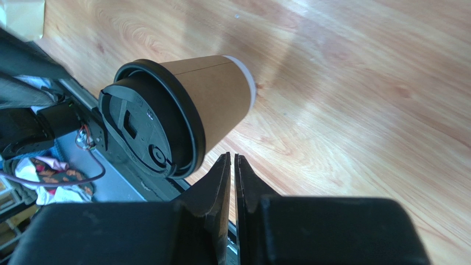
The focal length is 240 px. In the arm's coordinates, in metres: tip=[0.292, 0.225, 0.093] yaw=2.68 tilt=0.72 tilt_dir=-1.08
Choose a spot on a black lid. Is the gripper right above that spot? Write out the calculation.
Black lid: pixel (148, 109)
Where the gripper would land: (285, 115)
Offset right in the image ≈ -0.042 m
Offset up in the image ≈ 0.033 m
Image right, in the arm's axes = (cos(yaw), sin(yaw)) = (cos(2.68), sin(2.68)) = (-0.895, 0.445)
Image up, in the arm's axes = (-sin(yaw), cos(yaw)) = (-0.445, -0.895)
Move = offset right × image right + offset up × image up = -0.042 × (-0.895, 0.445) + 0.033 × (-0.445, -0.895) = (0.023, -0.048) m
Goal = tip + move = (0.292, 0.225) + (0.023, -0.048) = (0.315, 0.177) m
Length of the move = √(0.023² + (-0.048)²) = 0.053 m
Lined up (within 0.02 m)? 0.053 ≥ 0.02, so no
